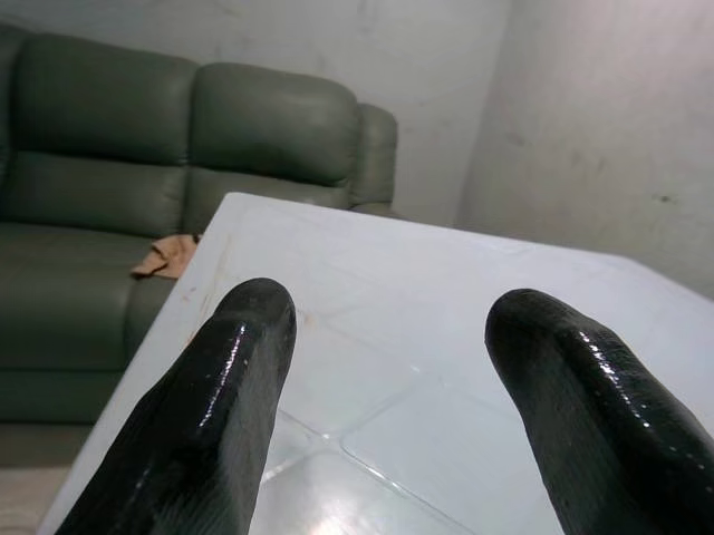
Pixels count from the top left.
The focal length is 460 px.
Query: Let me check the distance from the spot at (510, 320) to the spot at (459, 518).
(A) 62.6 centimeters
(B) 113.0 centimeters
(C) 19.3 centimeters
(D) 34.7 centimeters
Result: (C) 19.3 centimeters
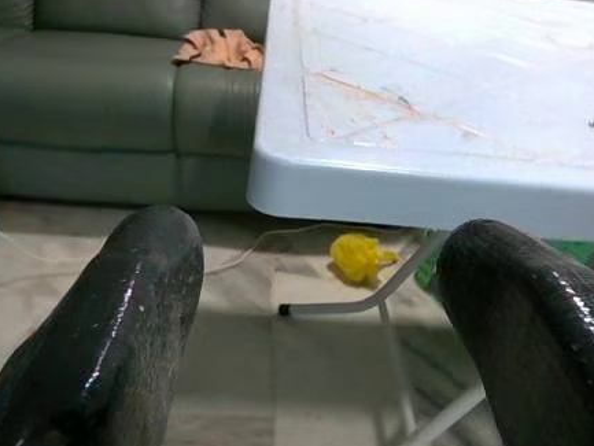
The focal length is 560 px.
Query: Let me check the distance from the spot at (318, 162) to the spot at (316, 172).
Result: 0.7 centimeters
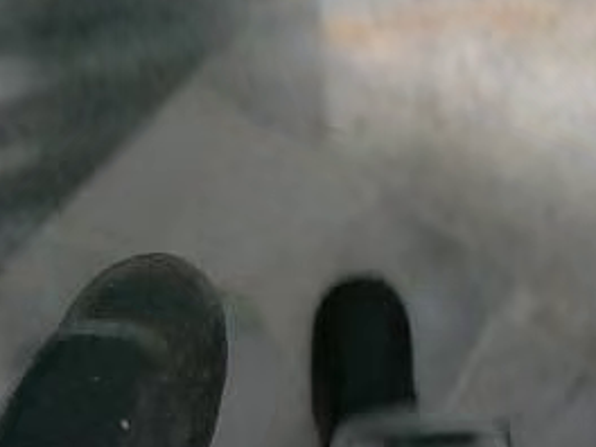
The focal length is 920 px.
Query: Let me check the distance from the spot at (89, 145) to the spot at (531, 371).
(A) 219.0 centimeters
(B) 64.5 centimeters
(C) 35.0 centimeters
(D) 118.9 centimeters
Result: (C) 35.0 centimeters
